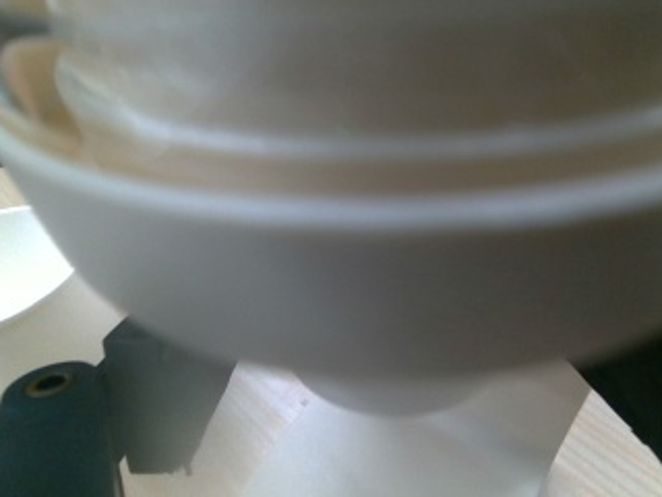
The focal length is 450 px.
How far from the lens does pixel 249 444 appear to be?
21.1 centimetres

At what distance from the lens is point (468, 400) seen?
0.20 meters

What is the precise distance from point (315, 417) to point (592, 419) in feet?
0.43

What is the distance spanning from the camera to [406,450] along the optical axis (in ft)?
0.62

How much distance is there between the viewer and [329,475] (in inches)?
7.30

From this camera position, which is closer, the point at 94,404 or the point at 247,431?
the point at 94,404

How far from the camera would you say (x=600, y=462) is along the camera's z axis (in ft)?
0.62

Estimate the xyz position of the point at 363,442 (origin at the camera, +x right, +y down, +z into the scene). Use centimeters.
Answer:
(1.4, 8.4, 19.4)

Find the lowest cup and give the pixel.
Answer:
(381, 280)

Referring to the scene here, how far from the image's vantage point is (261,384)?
23.6 centimetres

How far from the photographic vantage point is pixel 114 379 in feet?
0.23

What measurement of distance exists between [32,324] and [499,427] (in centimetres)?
18.9

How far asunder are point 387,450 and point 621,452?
0.11 metres

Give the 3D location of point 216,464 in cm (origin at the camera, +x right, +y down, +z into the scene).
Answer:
(-5.1, 9.7, 20.5)

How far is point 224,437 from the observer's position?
0.21 metres

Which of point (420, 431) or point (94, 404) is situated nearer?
point (94, 404)

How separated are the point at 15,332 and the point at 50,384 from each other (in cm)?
12.5

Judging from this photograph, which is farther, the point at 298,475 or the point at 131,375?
the point at 298,475
